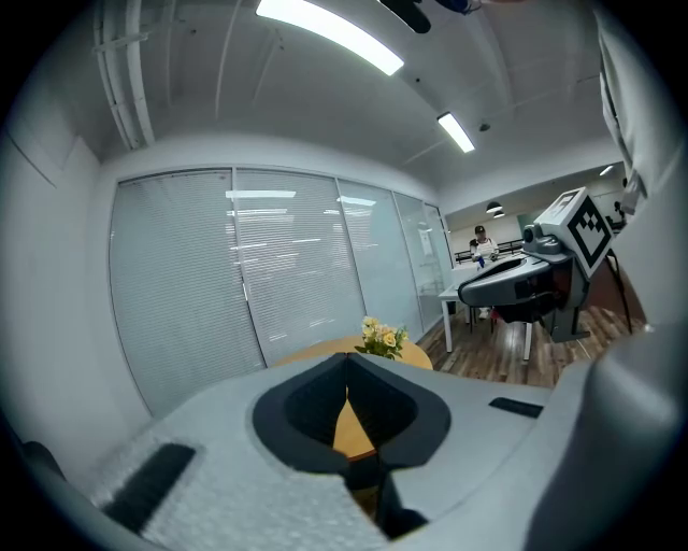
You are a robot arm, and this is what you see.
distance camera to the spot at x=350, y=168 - 1.866 metres
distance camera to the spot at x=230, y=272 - 1.030 metres
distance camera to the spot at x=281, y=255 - 1.265 metres
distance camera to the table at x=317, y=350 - 1.096 metres
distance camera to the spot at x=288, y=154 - 1.389 metres
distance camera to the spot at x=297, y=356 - 1.038 metres
